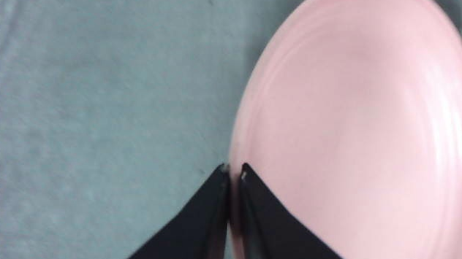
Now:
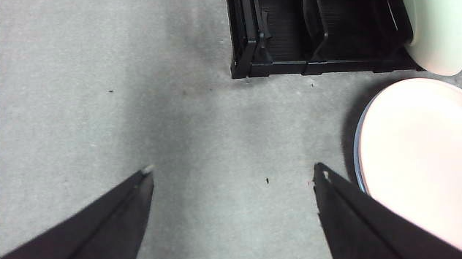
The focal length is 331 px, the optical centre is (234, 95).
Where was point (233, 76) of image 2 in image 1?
hidden
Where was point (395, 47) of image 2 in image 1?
out of view
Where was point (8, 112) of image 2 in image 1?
[131, 190]
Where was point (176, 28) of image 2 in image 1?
hidden
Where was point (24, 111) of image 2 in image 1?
[142, 189]
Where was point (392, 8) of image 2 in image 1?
out of view
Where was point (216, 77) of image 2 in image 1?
hidden
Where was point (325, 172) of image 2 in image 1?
on the gripper
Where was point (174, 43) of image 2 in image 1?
hidden
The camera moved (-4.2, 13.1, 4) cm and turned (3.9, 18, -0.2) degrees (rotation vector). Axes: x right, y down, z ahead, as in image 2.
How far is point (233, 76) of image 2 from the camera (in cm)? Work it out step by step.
In image 1: hidden, so can't triangulate
Estimated depth ≈ 36.4 cm
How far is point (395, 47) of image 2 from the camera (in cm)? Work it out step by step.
In image 1: out of view, so can't triangulate
Estimated depth ≈ 36.1 cm
